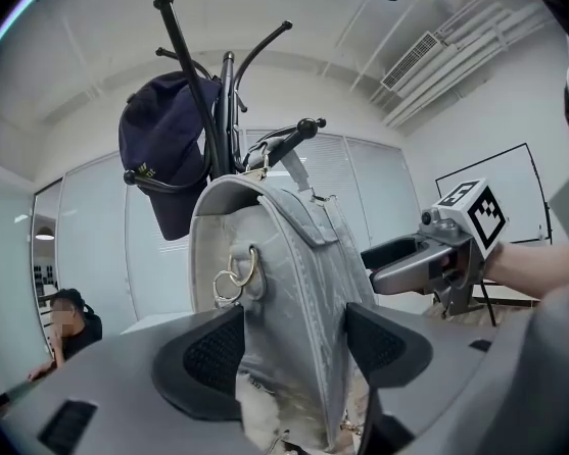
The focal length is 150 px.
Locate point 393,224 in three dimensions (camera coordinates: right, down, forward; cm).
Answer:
(122.8, -3.3, 149.2)

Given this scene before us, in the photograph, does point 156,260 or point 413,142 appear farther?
point 413,142

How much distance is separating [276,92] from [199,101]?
1885 mm

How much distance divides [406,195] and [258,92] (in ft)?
7.068

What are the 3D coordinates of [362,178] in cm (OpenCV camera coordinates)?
(82.3, -53.9, 148.8)

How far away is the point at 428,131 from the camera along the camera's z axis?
1.449 m

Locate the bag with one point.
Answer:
(289, 275)

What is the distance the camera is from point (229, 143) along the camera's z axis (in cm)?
19.5

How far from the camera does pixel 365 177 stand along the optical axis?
150.0 centimetres

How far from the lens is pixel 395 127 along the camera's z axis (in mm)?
1730

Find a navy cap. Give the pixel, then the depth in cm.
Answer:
(161, 158), 16.0 cm

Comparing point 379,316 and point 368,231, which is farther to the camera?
point 368,231

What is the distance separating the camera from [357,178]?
147.2cm

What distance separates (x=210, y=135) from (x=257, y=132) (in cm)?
140.7

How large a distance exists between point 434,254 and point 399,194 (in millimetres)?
1996

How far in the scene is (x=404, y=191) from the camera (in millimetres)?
1617

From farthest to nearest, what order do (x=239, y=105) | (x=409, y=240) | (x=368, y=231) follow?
(x=368, y=231) > (x=239, y=105) > (x=409, y=240)

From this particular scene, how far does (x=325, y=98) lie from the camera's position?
1.553 metres

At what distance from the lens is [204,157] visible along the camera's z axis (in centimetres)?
19.0
